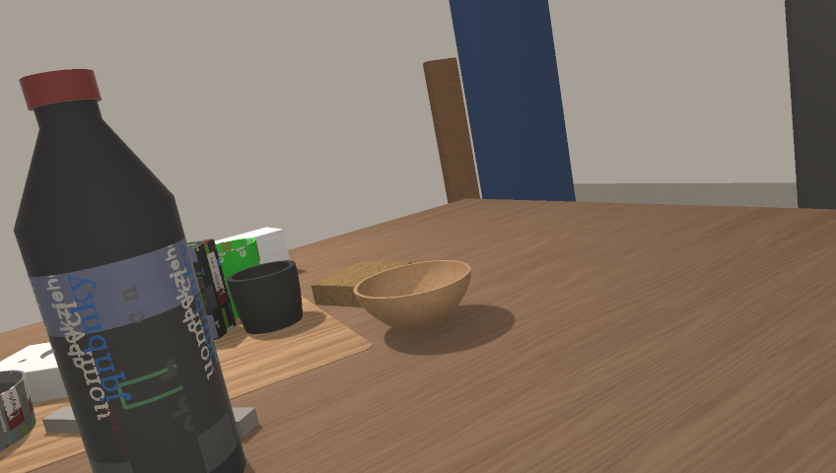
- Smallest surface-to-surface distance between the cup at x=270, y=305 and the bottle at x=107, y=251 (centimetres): 18.3
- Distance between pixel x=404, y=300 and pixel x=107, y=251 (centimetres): 21.2
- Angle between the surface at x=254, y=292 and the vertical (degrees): 2
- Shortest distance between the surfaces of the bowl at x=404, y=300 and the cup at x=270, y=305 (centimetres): 8.0
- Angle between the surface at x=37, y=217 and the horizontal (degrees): 63
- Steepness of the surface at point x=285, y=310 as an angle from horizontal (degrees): 82
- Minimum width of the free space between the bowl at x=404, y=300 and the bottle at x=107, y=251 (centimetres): 13.5
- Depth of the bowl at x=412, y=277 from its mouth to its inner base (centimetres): 3.2
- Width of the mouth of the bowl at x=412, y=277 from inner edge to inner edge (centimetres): 8.7
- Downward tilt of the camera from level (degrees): 11
